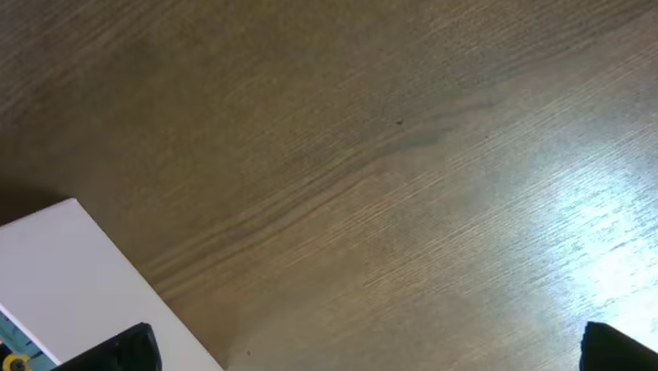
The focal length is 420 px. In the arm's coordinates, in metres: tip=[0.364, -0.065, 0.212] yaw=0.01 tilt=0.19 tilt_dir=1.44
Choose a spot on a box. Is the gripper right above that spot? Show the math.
Box: pixel (46, 266)
Going straight down, the gripper lands at: (352, 172)
Offset right in the image ≈ -0.198 m
Offset up in the image ≈ -0.052 m
Image right, in the arm's axes = (cos(yaw), sin(yaw)) = (cos(0.01), sin(0.01)) = (1.000, 0.010)
Image up, in the arm's axes = (-sin(yaw), cos(yaw)) = (-0.010, 1.000)
Move = offset right × image right + offset up × image up = -0.198 × (1.000, 0.010) + (-0.052) × (-0.010, 1.000) = (-0.197, -0.054) m
New position = tip + move = (0.364, -0.065) + (-0.197, -0.054) = (0.167, -0.119) m
Distance to move = √((-0.197)² + (-0.054)²) = 0.204 m
Lined up (within 0.02 m)? 0.204 ≥ 0.02, so no
